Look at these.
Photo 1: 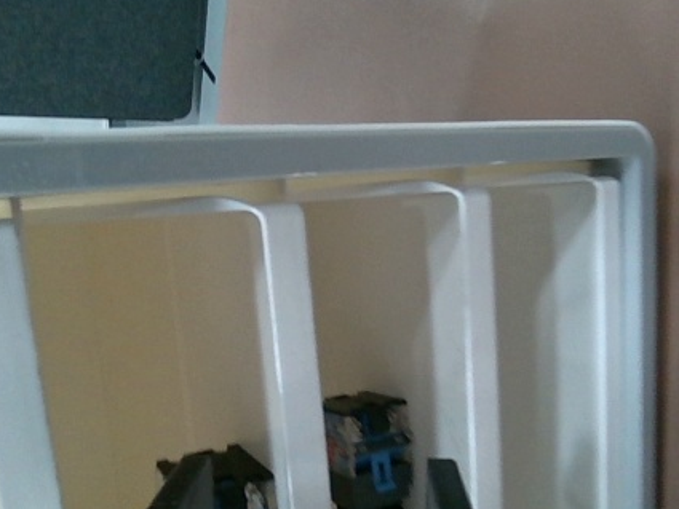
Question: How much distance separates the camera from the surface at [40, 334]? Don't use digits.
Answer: Twenty-eight centimetres.

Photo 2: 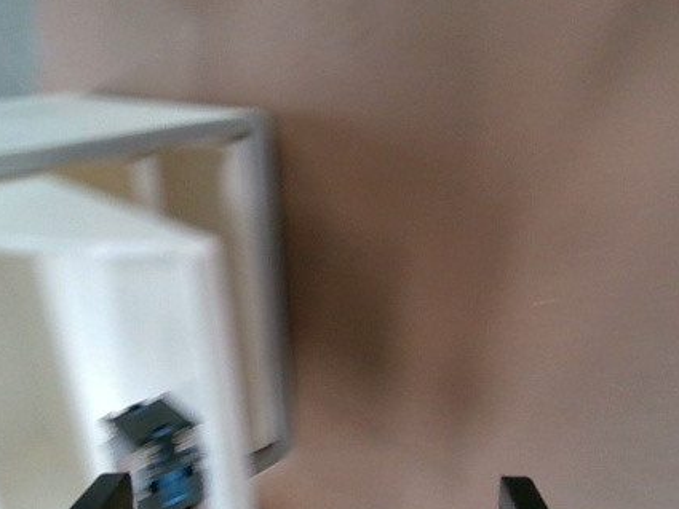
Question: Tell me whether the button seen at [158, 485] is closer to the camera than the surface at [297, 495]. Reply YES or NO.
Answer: YES.

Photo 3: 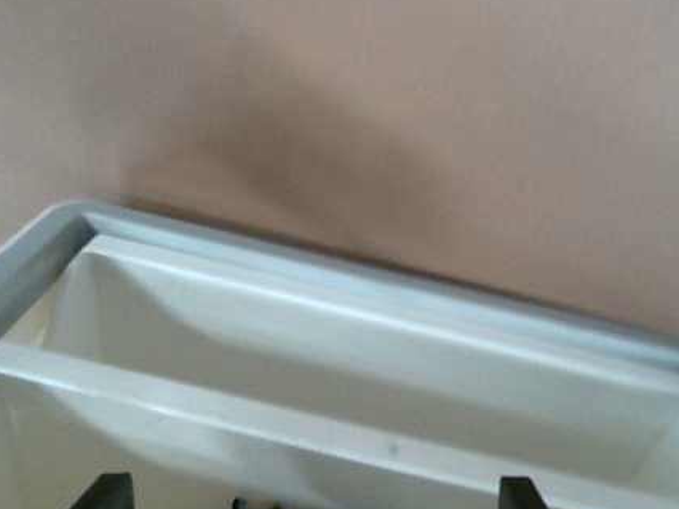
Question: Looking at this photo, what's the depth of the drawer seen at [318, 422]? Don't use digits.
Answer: Nineteen centimetres.

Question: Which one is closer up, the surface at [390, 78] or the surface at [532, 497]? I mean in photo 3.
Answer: The surface at [532, 497].

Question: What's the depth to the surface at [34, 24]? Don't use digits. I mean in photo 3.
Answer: Twenty-three centimetres.

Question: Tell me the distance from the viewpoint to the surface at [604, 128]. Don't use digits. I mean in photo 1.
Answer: Twenty-one centimetres.

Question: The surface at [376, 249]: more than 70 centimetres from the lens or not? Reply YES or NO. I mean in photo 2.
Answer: NO.

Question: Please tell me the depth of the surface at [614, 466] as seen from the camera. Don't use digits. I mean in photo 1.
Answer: Twenty-three centimetres.

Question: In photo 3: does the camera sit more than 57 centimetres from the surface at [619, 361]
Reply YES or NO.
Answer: NO.

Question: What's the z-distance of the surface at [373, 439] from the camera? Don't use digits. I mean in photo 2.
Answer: Forty-two centimetres.

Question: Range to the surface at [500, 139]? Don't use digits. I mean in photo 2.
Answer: Twenty-nine centimetres.

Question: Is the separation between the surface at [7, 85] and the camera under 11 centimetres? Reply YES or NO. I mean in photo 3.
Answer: NO.

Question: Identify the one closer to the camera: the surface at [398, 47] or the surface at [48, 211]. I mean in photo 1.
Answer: The surface at [48, 211].

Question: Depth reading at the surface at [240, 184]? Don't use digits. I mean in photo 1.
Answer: Fifteen centimetres.

